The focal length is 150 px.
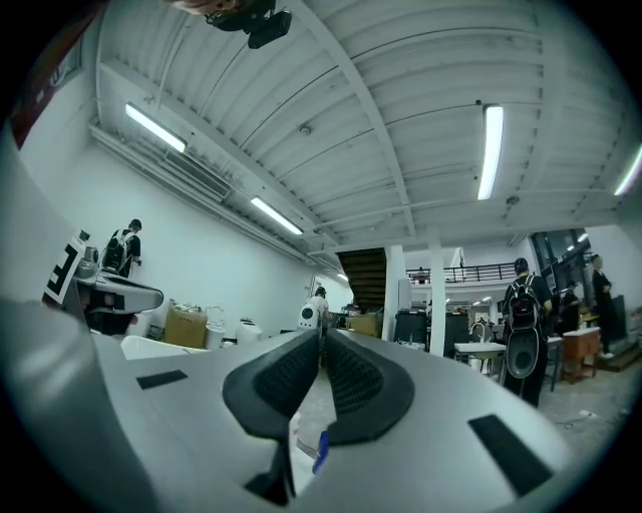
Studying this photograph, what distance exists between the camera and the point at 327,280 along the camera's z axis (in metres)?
5.899

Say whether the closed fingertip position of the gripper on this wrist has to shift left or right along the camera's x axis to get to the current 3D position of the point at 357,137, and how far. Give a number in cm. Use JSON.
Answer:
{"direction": "right", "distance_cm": 39.9}

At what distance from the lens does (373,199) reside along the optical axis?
235.4 cm

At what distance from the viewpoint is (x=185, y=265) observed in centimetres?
230.4

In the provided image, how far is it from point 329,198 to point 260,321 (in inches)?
133.64

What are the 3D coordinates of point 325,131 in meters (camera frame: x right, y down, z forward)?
(0.029, -1.360, 1.443)

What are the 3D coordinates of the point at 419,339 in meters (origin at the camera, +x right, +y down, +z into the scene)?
(1.679, 1.514, 2.149)

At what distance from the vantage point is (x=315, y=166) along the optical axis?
1.955m

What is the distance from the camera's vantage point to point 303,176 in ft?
7.065

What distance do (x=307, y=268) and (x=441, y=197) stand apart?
171.73 inches

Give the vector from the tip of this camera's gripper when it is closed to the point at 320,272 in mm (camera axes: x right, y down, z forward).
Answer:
(-87, 705, 5596)

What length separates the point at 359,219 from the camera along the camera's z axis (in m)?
2.943

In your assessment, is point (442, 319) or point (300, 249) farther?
point (300, 249)

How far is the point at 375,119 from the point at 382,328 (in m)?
3.413

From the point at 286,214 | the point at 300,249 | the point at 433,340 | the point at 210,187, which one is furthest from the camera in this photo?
the point at 300,249

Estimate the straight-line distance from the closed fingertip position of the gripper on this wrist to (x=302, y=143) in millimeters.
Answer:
2079

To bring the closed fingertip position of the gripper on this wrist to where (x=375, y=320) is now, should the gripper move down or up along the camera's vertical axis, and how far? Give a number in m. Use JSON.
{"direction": "down", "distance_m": 1.264}

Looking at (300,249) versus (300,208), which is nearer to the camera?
(300,208)

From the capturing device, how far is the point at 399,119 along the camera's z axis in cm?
113.4

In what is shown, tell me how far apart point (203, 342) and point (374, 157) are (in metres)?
3.700

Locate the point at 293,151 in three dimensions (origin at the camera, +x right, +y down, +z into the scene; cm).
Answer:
(-38.7, -131.9, 175.5)

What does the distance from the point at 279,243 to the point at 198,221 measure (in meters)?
1.928

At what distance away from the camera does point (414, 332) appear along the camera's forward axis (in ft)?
7.397

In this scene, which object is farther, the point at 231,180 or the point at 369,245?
the point at 369,245

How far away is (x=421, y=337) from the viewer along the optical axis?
2149 millimetres

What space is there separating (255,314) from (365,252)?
3.259 metres

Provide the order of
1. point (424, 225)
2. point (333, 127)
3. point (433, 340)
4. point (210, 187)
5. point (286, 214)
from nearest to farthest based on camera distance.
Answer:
point (333, 127), point (433, 340), point (210, 187), point (424, 225), point (286, 214)
